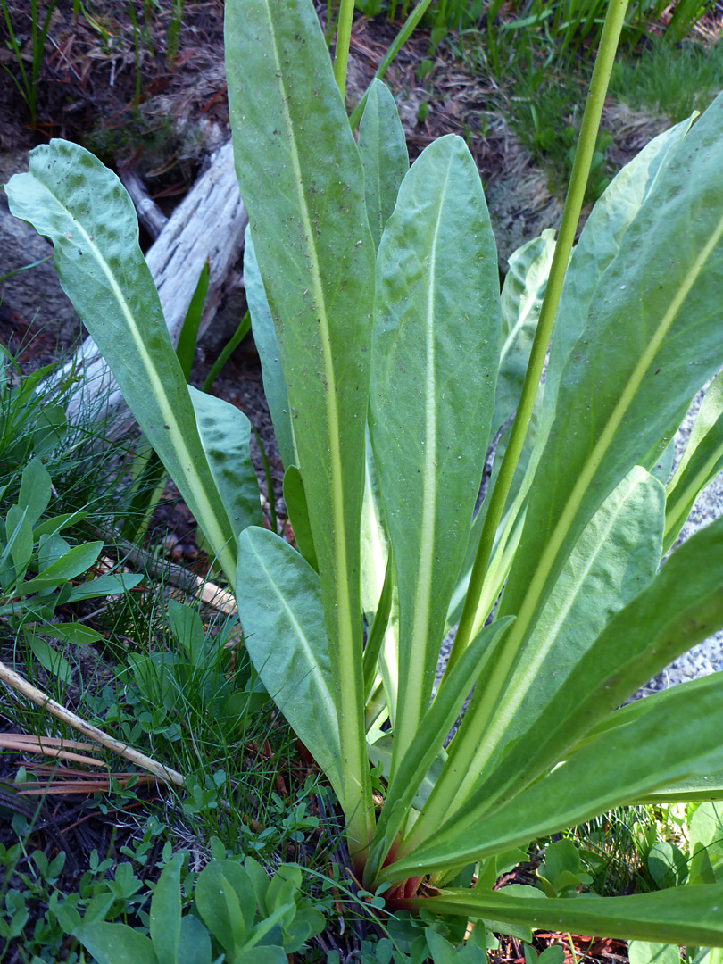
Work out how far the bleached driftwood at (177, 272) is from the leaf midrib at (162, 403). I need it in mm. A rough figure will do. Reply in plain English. About 296mm, straight-line.
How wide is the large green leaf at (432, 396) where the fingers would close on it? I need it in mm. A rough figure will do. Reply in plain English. It measures about 57mm.
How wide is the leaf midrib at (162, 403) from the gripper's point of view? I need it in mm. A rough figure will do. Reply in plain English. Probably around 5mm.
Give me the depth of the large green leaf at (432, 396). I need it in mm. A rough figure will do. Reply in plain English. Around 460mm.
